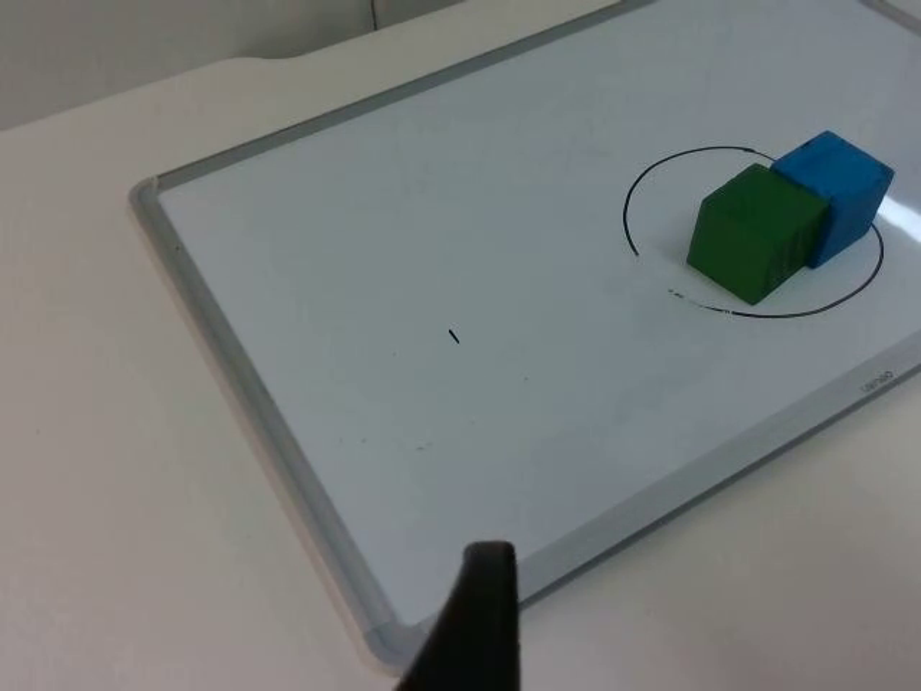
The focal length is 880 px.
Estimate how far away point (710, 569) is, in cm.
41.0
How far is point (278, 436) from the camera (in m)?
0.468
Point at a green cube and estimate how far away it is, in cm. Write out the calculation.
Location: (759, 223)
Opposite edges: (723, 286), (785, 179)
Size in the image = √((785 - 723)² + (286 - 179)²) = 124 px
Real size ≈ 6.8 cm
Depth = focal length · real size / size in the image = 880 · 6.8 / 124 = 48.3 cm
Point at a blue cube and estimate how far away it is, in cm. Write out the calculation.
Location: (829, 166)
Opposite edges: (802, 145), (862, 235)
Size in the image = √((862 - 802)² + (235 - 145)²) = 108 px
Real size ≈ 6.6 cm
Depth = focal length · real size / size in the image = 880 · 6.6 / 108 = 53.8 cm
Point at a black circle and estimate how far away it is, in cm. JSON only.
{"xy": [701, 150], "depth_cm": 60.3}
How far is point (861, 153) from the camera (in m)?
0.515
